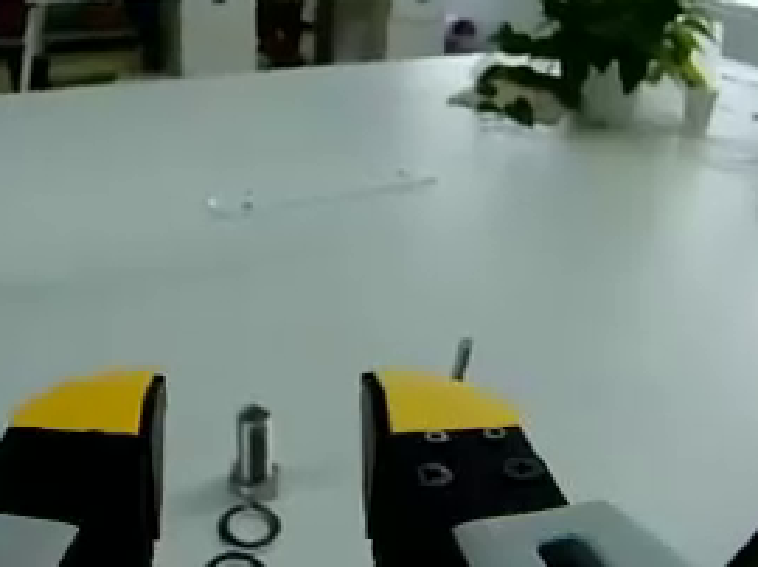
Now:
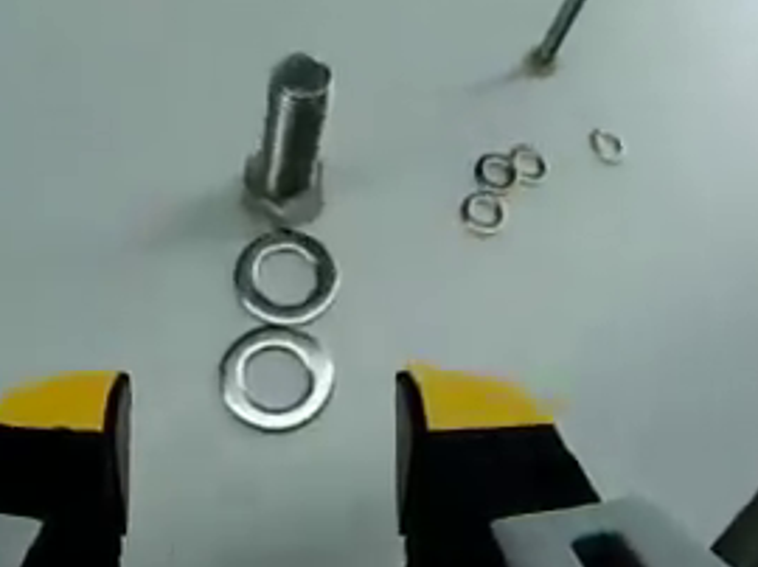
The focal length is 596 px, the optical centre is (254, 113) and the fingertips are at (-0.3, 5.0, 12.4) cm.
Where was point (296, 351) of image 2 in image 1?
out of view
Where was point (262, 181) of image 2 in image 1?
[239, 475]
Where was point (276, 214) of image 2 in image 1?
[245, 494]
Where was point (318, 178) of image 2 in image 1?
[274, 474]
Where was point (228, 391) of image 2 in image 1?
out of view
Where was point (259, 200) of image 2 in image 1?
[237, 486]
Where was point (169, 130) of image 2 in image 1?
[187, 446]
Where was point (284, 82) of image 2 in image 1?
[244, 419]
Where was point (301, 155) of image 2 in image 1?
[257, 460]
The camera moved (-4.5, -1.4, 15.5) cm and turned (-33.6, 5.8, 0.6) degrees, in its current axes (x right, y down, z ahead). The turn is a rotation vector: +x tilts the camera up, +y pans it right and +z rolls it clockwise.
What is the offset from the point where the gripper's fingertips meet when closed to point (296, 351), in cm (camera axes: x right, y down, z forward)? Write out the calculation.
Same point in image 1: out of view, so can't triangulate
Depth ≈ 18.5 cm
Right of the camera ≈ 1.4 cm
Down from the camera ≈ 7.8 cm
Offset = (right, down, depth) − fingertips = (1.4, 7.8, 18.5) − (-0.3, 5.0, 12.4) = (1.7, 2.8, 6.1) cm
Would the fingertips close on that exact spot? no
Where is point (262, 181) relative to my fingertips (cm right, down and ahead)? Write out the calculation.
Same point in image 1: (239, 475)
Lens distortion: too large to triangulate
Depth ≈ 20.7 cm
Right of the camera = (x − centre x) × depth ÷ focal length = (262 − 254) × 20.7 ÷ 596 = 0.3 cm
Down from the camera = (y − centre y) × depth ÷ focal length = (181 − 113) × 20.7 ÷ 596 = 2.4 cm
Offset = (right, down, depth) − fingertips = (0.3, 2.4, 20.7) − (-0.3, 5.0, 12.4) = (0.6, -2.6, 8.3) cm
Would the fingertips close on that exact spot? no
